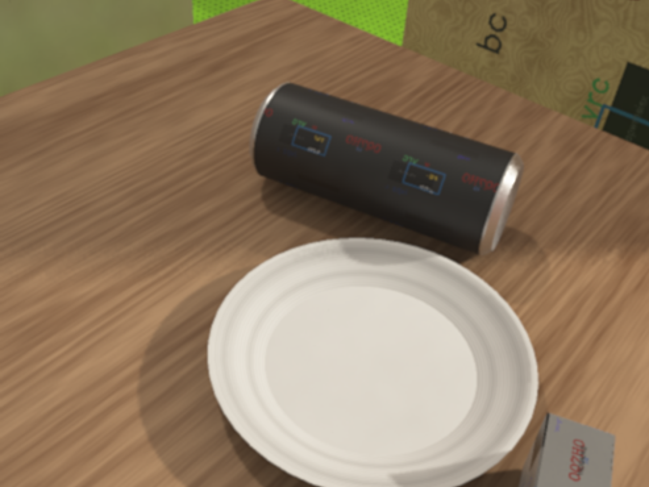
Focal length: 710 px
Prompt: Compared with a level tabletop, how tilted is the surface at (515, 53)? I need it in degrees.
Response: 90°

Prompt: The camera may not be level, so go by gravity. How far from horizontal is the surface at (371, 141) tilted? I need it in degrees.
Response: 33°

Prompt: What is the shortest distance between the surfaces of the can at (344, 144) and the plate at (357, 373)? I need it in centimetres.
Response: 1.1 cm

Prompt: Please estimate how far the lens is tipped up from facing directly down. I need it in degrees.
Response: 49°

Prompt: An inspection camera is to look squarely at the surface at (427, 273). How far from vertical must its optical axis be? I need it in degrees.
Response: 27°

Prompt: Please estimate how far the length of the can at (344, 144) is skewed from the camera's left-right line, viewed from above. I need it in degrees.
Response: 27°

